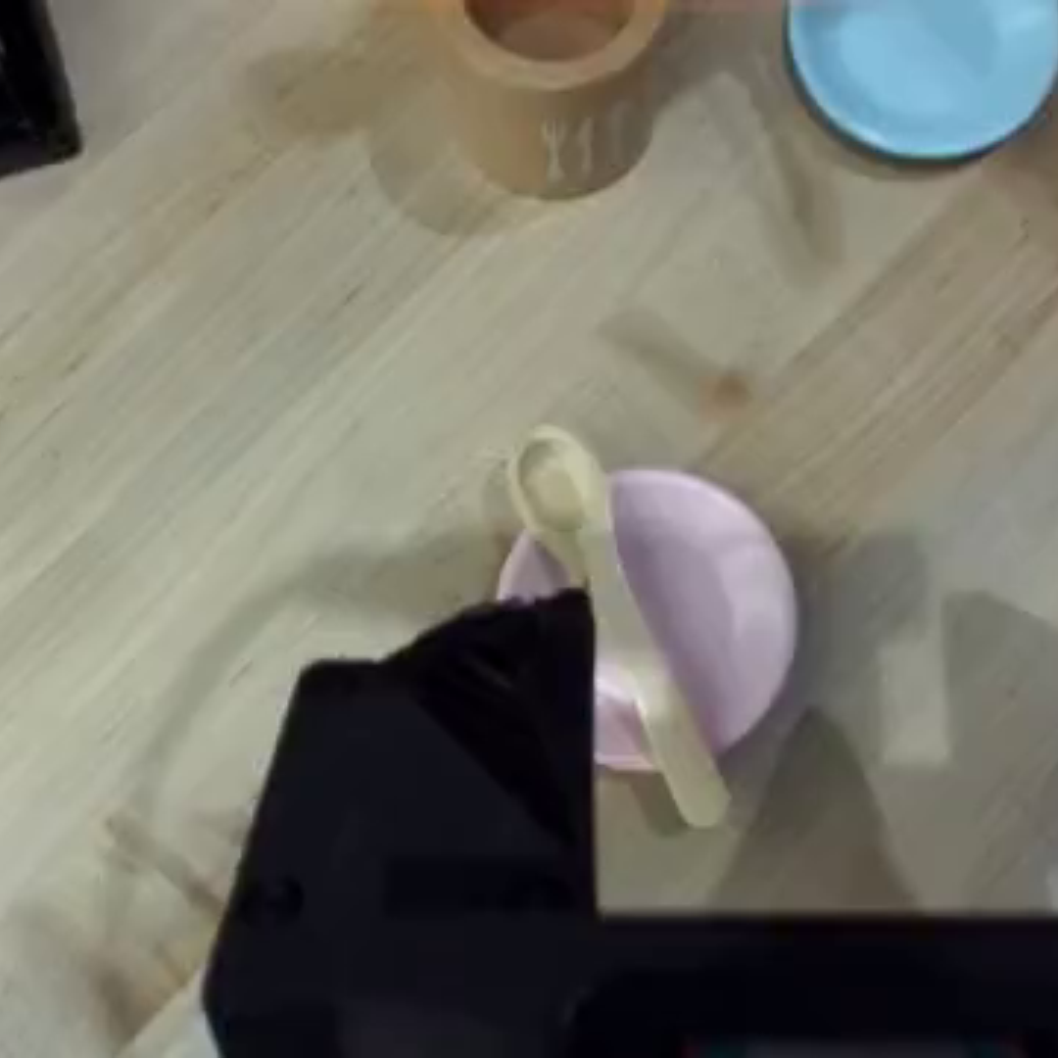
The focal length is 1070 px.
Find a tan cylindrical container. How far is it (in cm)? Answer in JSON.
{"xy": [556, 116], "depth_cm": 26.6}
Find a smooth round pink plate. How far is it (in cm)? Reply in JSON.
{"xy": [700, 556], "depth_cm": 29.1}
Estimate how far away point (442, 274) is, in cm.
30.6
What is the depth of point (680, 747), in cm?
26.9
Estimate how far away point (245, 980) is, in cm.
11.0
